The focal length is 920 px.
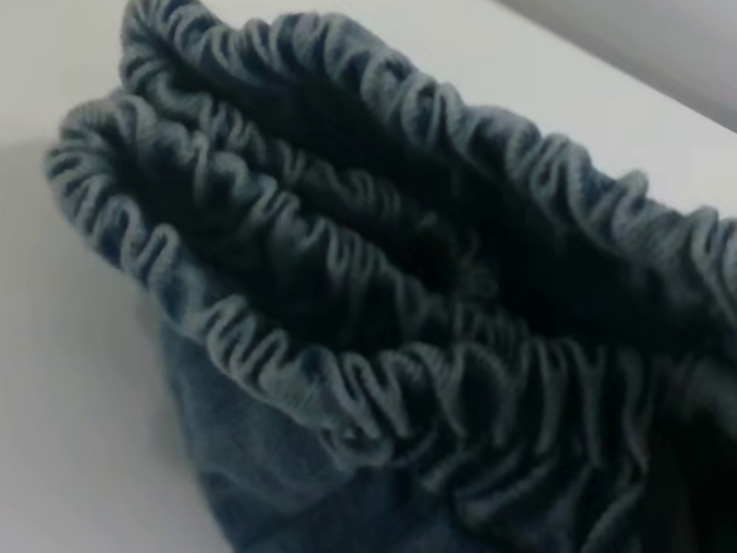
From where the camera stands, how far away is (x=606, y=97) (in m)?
0.385

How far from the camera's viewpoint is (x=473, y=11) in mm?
354

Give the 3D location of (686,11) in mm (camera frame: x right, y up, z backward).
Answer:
(136, 113, -396)

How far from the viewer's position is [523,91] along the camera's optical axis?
1.186ft

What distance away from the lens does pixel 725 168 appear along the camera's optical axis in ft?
1.305

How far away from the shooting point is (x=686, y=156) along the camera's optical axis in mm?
389

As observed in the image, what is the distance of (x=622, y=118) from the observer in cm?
38.4

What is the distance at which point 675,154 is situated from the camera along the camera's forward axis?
1.269ft

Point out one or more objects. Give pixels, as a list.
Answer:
- ruffled waistband (393,361)

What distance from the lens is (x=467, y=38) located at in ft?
1.145

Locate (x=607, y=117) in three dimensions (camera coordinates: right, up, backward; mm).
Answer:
(98, 66, -380)
